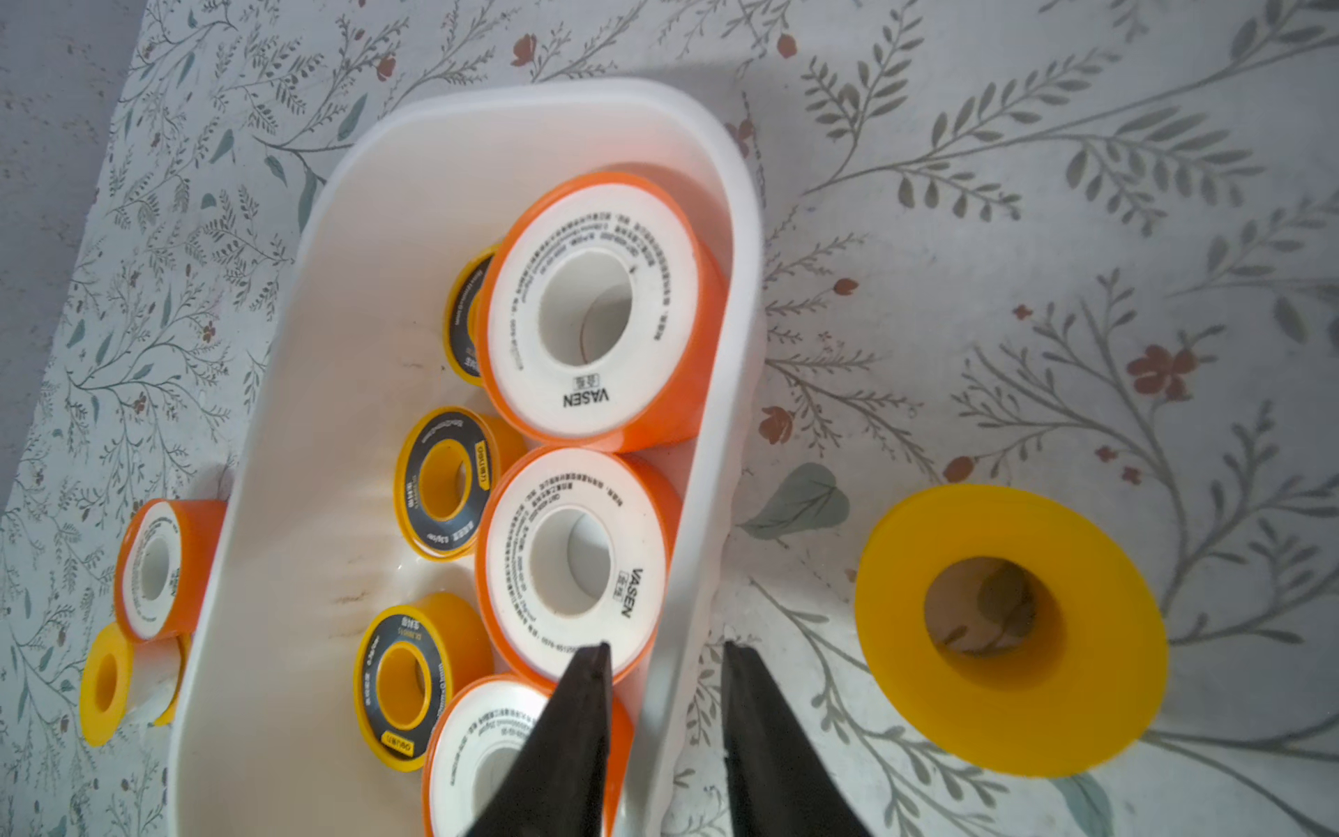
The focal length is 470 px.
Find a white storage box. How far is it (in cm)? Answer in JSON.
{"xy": [272, 765], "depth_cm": 17.1}
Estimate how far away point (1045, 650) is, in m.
0.109
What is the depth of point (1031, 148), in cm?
13.7
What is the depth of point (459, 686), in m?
0.171
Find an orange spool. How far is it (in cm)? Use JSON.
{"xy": [164, 562], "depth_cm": 25.7}
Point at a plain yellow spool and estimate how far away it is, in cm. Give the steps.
Position in the image: (1039, 710)
Edges: (978, 765), (1044, 499)
Apparent size = sqrt((1044 - 978)**2 + (765 - 499)**2) = 274 px
Physical size ~ 5.7 cm
Depth = focal length * physical size / apparent size = 470 * 5.7 / 274 = 9.8 cm
